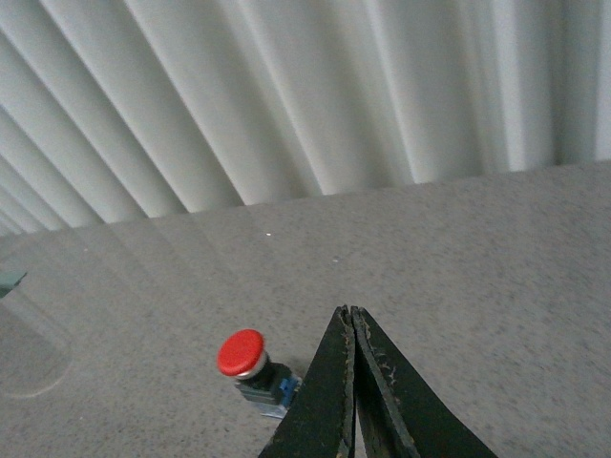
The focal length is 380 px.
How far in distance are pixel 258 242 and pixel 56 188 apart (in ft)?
1.733

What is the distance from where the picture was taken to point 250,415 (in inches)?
12.66

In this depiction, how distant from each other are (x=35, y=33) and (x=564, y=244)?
703mm

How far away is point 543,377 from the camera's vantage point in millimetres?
255

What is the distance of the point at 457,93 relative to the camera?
0.444 m

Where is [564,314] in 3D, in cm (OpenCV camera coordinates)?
(19.4, 6.1, 28.2)

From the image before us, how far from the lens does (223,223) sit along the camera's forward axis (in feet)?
2.066

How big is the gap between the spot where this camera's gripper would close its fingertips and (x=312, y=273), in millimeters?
339

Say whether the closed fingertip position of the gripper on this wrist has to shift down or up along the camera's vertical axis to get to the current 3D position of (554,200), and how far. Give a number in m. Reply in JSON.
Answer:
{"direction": "up", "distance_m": 0.055}

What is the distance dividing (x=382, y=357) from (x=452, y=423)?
0.019 meters

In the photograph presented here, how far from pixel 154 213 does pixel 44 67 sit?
0.295 m

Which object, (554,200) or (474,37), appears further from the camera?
(474,37)

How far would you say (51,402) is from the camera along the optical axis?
0.443 metres

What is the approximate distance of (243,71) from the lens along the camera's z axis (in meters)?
0.523

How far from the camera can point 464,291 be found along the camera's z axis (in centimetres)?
33.6

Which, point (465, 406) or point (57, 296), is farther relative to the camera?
point (57, 296)

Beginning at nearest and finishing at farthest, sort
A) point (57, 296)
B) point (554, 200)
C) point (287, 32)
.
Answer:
point (554, 200) < point (287, 32) < point (57, 296)

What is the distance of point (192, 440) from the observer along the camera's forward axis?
1.067 feet

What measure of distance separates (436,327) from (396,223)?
0.516 feet

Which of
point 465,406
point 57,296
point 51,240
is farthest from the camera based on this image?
point 51,240

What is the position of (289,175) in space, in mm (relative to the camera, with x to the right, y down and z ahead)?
(-27, -97, 630)

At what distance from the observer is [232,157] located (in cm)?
59.3

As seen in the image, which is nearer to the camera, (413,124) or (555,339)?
(555,339)

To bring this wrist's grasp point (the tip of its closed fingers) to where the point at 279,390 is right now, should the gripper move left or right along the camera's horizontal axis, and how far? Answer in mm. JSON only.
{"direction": "left", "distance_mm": 28}

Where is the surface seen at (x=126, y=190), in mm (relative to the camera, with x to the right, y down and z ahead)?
(-357, -86, 753)

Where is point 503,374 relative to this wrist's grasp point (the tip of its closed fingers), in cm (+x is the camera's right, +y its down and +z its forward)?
(13.2, 7.7, 16.6)

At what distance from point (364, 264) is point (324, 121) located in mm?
207
